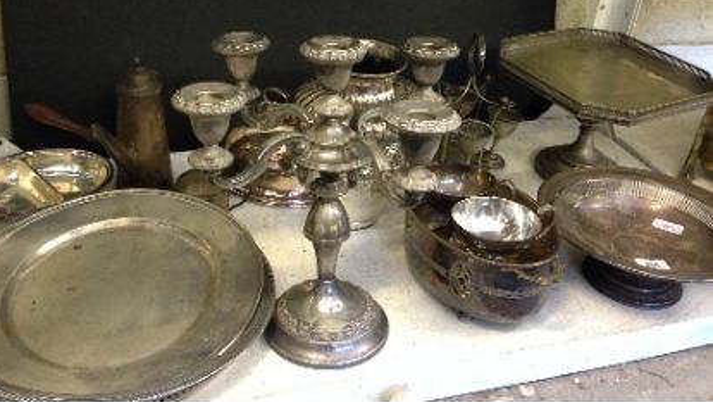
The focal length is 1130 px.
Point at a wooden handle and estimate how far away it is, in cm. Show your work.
Location: (55, 119)
Opposite edges: (24, 104), (93, 138)
Span in the image = sqrt((93 - 24)**2 + (138 - 104)**2) = 77 px
True span ~ 8.7 cm
Distance from the camera = focal length * true span / span in the image = 1130 * 8.7 / 77 = 127.7 cm
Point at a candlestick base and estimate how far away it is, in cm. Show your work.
Location: (328, 325)
Opposite edges: (269, 325), (386, 325)
Span in the image = 386 - 269 = 117 px
True span ~ 11.6 cm
Distance from the camera = focal length * true span / span in the image = 1130 * 11.6 / 117 = 112.0 cm
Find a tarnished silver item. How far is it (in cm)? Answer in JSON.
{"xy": [99, 301], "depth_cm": 113.8}
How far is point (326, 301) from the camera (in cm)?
112.5
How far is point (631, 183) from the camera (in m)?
1.289
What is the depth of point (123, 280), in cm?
116.2
